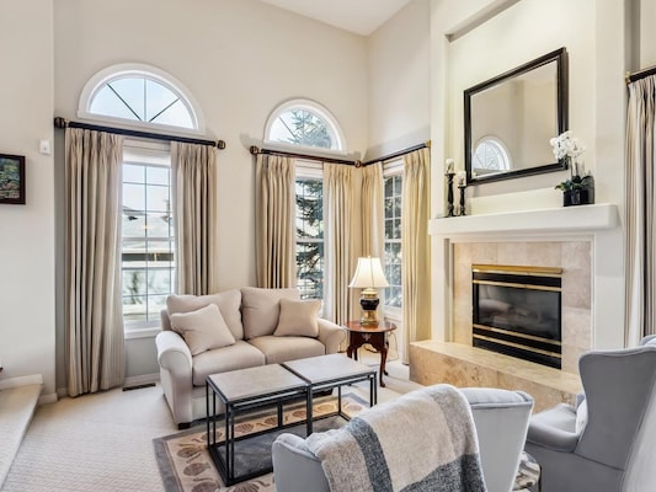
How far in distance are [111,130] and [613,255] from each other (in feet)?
14.2

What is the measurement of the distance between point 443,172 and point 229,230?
237 cm

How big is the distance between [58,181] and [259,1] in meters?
2.95

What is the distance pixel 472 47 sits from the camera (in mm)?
3819

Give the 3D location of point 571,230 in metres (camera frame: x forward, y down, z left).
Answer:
(2.89, -0.11, -1.81)

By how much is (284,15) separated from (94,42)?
2130mm

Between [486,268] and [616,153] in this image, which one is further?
[486,268]

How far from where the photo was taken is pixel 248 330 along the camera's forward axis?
402cm

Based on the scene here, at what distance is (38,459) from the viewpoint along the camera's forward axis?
2655 mm

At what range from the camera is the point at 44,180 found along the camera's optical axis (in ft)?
11.6

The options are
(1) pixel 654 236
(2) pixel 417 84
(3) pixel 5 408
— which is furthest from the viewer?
(2) pixel 417 84

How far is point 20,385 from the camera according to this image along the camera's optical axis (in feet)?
11.3

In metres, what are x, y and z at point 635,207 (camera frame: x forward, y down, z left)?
(2.52, -0.25, -2.01)

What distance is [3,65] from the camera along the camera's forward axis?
3392 mm

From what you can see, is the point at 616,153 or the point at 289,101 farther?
the point at 289,101

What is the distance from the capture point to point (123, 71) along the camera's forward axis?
4.04m

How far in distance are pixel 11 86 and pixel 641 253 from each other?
16.0ft

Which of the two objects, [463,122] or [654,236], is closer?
[654,236]

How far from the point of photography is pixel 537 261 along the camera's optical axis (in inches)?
129

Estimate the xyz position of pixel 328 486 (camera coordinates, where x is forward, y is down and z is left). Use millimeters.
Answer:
(1024, 606, -2)

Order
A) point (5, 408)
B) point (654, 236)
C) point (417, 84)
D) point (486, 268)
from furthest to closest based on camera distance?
point (417, 84) > point (486, 268) > point (5, 408) > point (654, 236)

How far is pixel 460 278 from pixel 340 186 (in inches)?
77.2

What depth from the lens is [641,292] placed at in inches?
98.0
